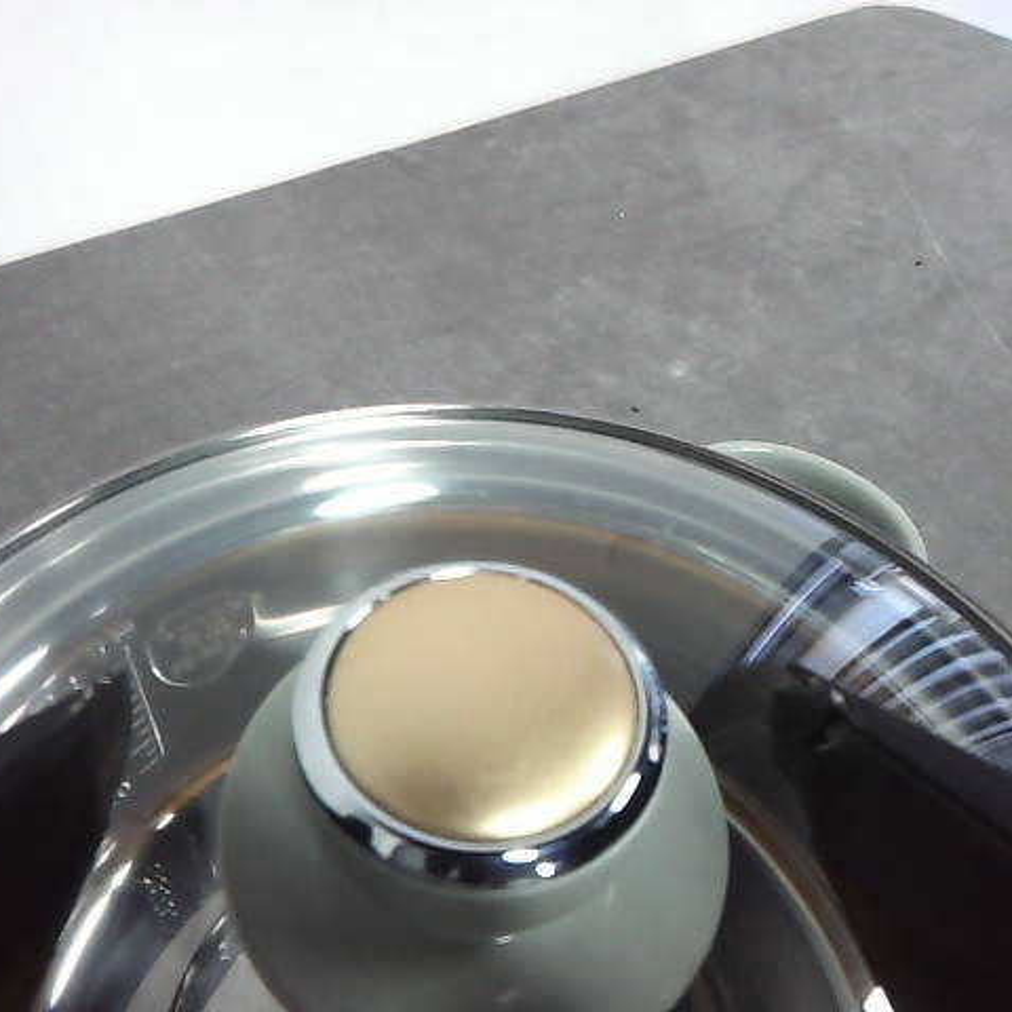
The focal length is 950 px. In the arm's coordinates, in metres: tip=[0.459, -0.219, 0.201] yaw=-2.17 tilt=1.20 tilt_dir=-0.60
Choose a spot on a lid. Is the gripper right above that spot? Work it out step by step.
Lid: at (190, 578)
Where the gripper would land: (455, 700)
Error right in the image ≈ -0.063 m
Error up in the image ≈ 0.077 m
Image right, in the arm's axes = (cos(yaw), sin(yaw)) = (cos(-2.17), sin(-2.17)) = (-0.564, -0.826)
Image up, in the arm's axes = (-sin(yaw), cos(yaw)) = (0.826, -0.564)
Move = error right × image right + error up × image up = -0.063 × (-0.564, -0.826) + 0.077 × (0.826, -0.564) = (0.099, 0.009) m
New position = tip + move = (0.459, -0.219) + (0.099, 0.009) = (0.558, -0.210) m
Length of the move = √(0.099² + 0.009²) = 0.099 m
Lined up (within 0.02 m)? 0.099 ≥ 0.02, so no
